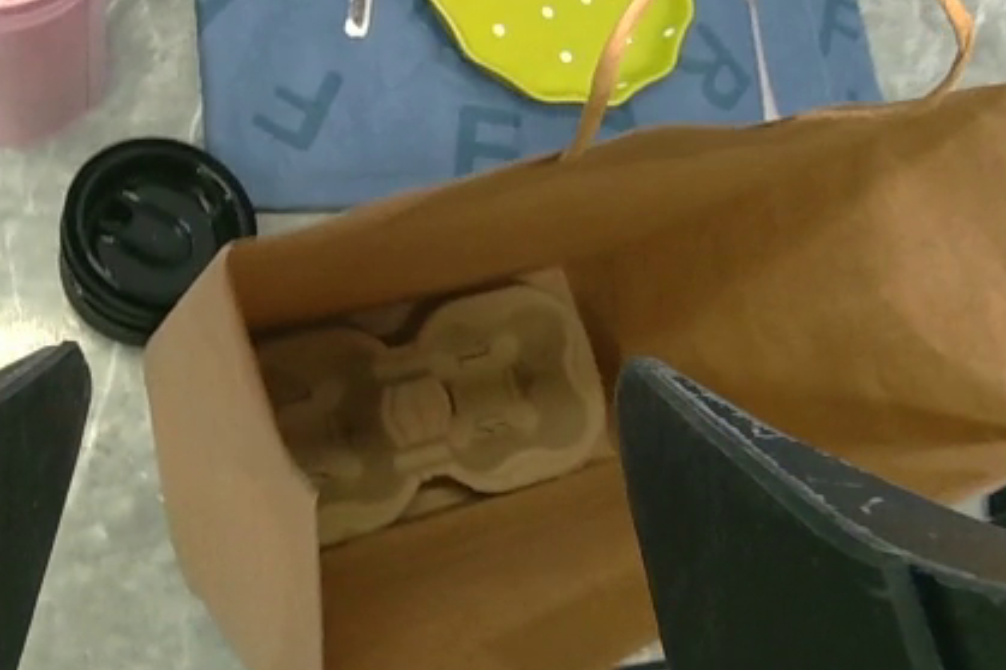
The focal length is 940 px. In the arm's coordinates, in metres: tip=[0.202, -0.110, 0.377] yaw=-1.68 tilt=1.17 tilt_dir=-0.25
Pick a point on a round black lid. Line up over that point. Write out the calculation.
Round black lid: at (152, 207)
Spot straight below the gripper: (257, 417)
Error right in the image ≈ -0.016 m
Error up in the image ≈ 0.119 m
Image right, in the arm's axes = (cos(yaw), sin(yaw)) = (cos(-1.68), sin(-1.68)) = (-0.109, -0.994)
Image up, in the arm's axes = (-sin(yaw), cos(yaw)) = (0.994, -0.109)
Move = error right · image right + error up · image up = -0.016 · (-0.109, -0.994) + 0.119 · (0.994, -0.109) = (0.120, 0.003) m
Goal = tip + move = (0.202, -0.110) + (0.120, 0.003) = (0.322, -0.107) m
Distance to move = √(0.120² + 0.003²) = 0.120 m
Lined up to begin with (within 0.02 m)? 0.120 ≥ 0.02, so no
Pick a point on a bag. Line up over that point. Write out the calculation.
Bag: at (865, 272)
Spot straight below the gripper: (257, 417)
Error right in the image ≈ 0.241 m
Error up in the image ≈ 0.069 m
Image right, in the arm's axes = (cos(yaw), sin(yaw)) = (cos(-1.68), sin(-1.68)) = (-0.109, -0.994)
Image up, in the arm's axes = (-sin(yaw), cos(yaw)) = (0.994, -0.109)
Move = error right · image right + error up · image up = 0.241 · (-0.109, -0.994) + 0.069 · (0.994, -0.109) = (0.042, -0.247) m
Goal = tip + move = (0.202, -0.110) + (0.042, -0.247) = (0.244, -0.357) m
Distance to move = √(0.042² + (-0.247)²) = 0.251 m
Lined up to begin with (within 0.02 m)? 0.251 ≥ 0.02, so no
